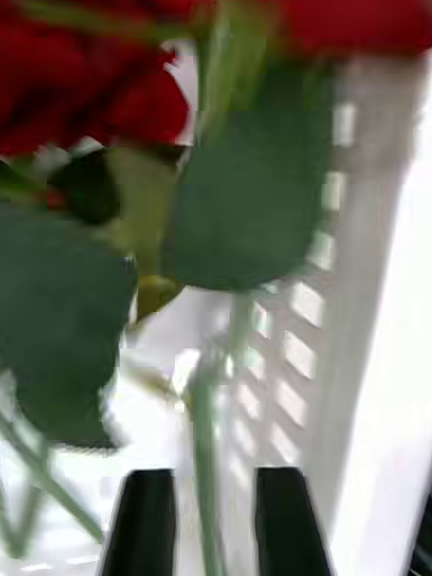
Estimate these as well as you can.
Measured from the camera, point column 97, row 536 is 0.28 meters away.
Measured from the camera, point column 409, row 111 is 0.15 meters away.
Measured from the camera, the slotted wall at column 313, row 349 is 0.20 meters away.
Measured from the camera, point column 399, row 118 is 0.15 meters away.
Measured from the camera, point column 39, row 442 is 0.25 meters away.
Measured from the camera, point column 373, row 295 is 0.17 meters away.
